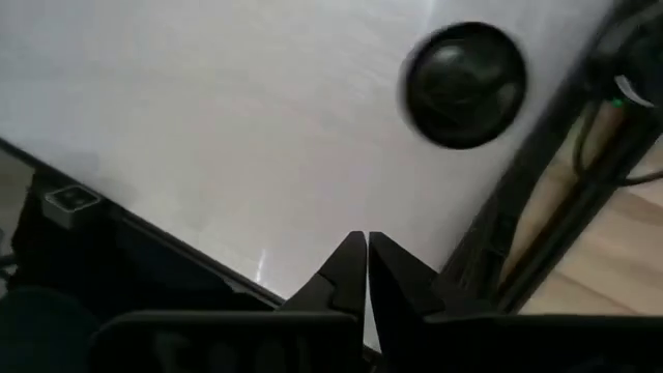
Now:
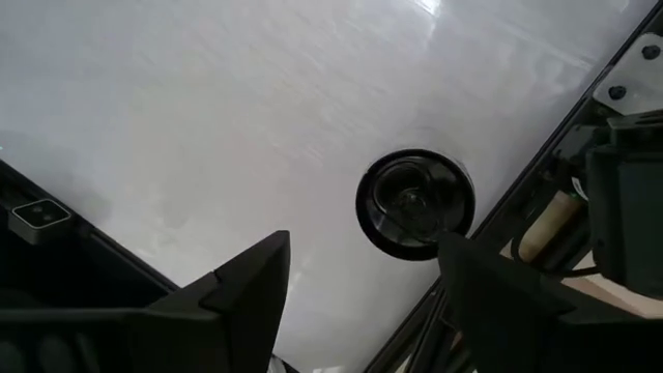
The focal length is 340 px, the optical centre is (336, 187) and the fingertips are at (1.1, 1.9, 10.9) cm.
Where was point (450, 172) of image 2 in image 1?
[497, 54]
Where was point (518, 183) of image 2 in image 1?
[556, 99]
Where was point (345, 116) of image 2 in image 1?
[369, 58]
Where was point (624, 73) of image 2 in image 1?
out of view
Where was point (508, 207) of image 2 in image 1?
[549, 124]
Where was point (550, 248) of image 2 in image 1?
[598, 163]
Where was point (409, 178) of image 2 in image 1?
[453, 69]
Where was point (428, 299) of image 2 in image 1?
[471, 235]
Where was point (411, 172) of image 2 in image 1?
[456, 60]
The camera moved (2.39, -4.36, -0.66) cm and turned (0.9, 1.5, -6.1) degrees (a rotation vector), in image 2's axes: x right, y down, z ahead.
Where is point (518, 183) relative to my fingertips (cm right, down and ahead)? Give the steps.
Same point in image 1: (556, 99)
Lens distortion: small
Without the rotation = (556, 99) rotated by (-0.9, -1.5, 6.1) degrees = (550, 129)
Disparity in y = 129 − 183 = -54 px
Pixels from centre = 129 − 187 = -58 px
Depth = (focal length × move down − pixels from centre × move ahead) / disparity = (340 × (-4.36) − (-58) × (-0.66)) / (-54) = (-1482.4 − 38.28) / (-54) = -1520.68 / (-54) = 28.2 cm
Right of the camera ≈ 15.3 cm
Down from the camera ≈ -0.3 cm
From the fingertips = (right, down, depth) − fingertips = (15.3, -0.3, 28.2) − (1.1, 1.9, 10.9) = (14.2, -2.2, 17.3) cm
Between the fingers? no
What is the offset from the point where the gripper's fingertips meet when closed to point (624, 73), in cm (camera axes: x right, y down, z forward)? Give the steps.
Same point in image 1: out of view, so can't triangulate
Depth by eye ≈ 23.6 cm
Right of the camera ≈ 20.3 cm
Down from the camera ≈ -8.1 cm
From the fingertips = (right, down, depth) − fingertips = (20.3, -8.1, 23.6) − (1.1, 1.9, 10.9) = (19.2, -10.0, 12.7) cm
Between the fingers? no
